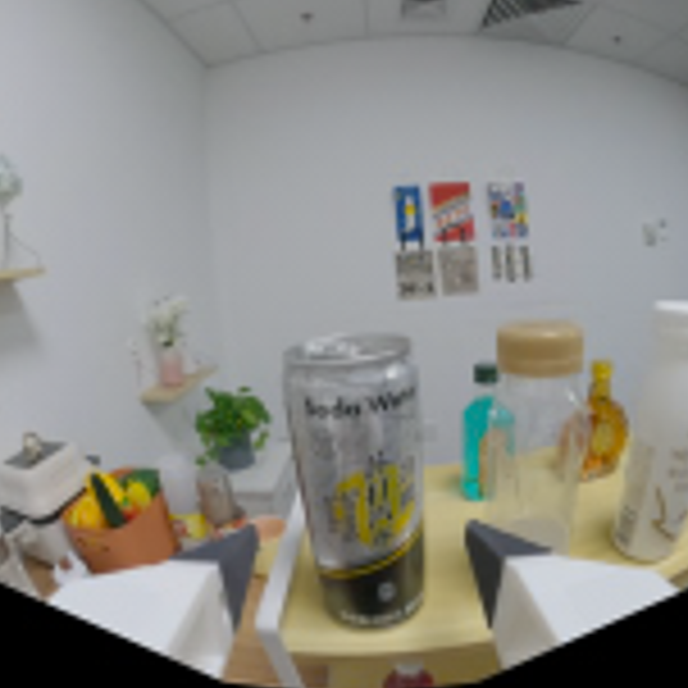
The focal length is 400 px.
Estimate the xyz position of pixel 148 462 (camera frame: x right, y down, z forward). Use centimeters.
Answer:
(-68.8, 41.7, 123.5)

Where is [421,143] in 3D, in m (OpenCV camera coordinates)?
(0.385, -1.006, 1.793)

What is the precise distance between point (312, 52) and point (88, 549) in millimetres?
2315

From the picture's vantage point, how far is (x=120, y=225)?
45.79 inches

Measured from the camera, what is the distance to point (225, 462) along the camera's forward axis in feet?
4.469

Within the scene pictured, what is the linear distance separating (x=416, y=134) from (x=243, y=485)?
1.771 meters

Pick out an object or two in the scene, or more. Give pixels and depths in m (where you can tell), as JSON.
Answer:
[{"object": "tan lid", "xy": [539, 348], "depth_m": 0.142}, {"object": "pale yellow tabletop", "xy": [453, 612], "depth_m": 0.166}, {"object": "small green potted plant", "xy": [234, 426], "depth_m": 1.335}, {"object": "teal bottle", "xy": [489, 430], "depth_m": 0.168}, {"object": "ceiling vent", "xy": [526, 2]}, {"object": "tall white plastic bottle", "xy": [672, 430], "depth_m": 0.142}]

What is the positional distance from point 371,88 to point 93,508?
2.094 m

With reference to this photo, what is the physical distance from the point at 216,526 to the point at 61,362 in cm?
63.7

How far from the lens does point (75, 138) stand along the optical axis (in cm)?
85.8

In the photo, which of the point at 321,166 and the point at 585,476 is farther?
the point at 321,166

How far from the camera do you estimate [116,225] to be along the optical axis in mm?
1137

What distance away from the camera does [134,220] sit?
124.3 centimetres

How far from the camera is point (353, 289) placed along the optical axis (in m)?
1.956

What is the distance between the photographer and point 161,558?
61.2 cm

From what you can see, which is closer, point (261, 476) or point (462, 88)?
point (261, 476)

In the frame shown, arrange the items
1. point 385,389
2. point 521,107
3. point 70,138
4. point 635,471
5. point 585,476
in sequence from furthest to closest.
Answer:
point 521,107 > point 70,138 > point 585,476 > point 635,471 > point 385,389

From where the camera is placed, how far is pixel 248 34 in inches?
59.47
